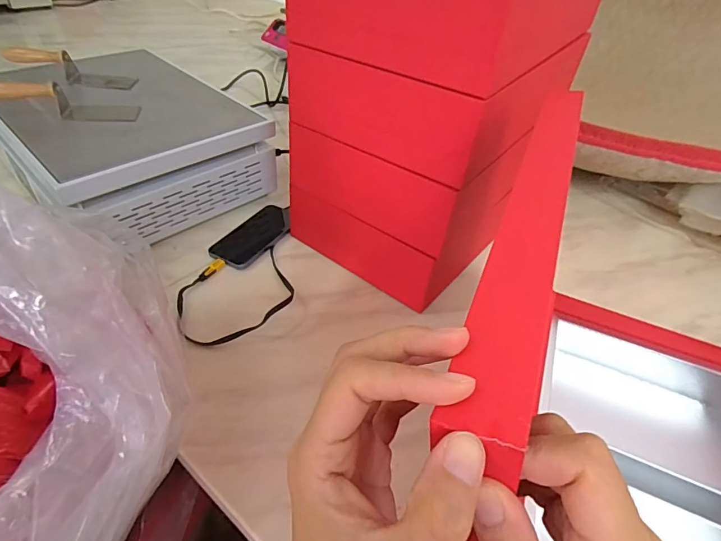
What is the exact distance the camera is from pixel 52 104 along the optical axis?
0.626 metres

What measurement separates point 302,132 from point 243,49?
0.916 metres

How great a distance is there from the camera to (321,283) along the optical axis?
0.612 m

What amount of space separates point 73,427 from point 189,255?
37.5 centimetres

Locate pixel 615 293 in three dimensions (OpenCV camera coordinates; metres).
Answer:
(0.364, 0.033, 0.645)

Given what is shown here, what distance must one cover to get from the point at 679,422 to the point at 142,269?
0.608m

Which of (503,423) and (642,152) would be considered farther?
(642,152)

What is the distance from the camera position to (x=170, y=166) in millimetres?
591

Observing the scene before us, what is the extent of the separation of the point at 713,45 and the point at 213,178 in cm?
114.4

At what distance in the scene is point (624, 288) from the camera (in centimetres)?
65.6

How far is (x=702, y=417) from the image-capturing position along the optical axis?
1.655ft

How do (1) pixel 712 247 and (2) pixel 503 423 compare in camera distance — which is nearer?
(2) pixel 503 423

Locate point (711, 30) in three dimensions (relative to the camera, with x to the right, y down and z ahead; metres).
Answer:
(0.789, -0.543, 1.026)

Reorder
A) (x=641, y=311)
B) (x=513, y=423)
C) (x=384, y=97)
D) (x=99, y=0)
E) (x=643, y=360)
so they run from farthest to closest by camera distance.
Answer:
(x=99, y=0), (x=641, y=311), (x=643, y=360), (x=384, y=97), (x=513, y=423)

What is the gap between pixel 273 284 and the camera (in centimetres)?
59.6

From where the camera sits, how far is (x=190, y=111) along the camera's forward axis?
2.176 feet

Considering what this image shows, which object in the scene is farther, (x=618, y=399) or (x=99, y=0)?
(x=99, y=0)

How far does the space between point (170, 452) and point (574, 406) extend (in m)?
0.498

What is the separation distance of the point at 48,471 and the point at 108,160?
39.1 cm

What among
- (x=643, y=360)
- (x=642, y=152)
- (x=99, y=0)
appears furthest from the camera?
(x=99, y=0)

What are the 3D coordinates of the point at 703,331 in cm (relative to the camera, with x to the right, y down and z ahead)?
(45.4, 8.1, 60.3)

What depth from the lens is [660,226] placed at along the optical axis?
30.34 inches

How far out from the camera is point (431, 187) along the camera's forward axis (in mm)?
472
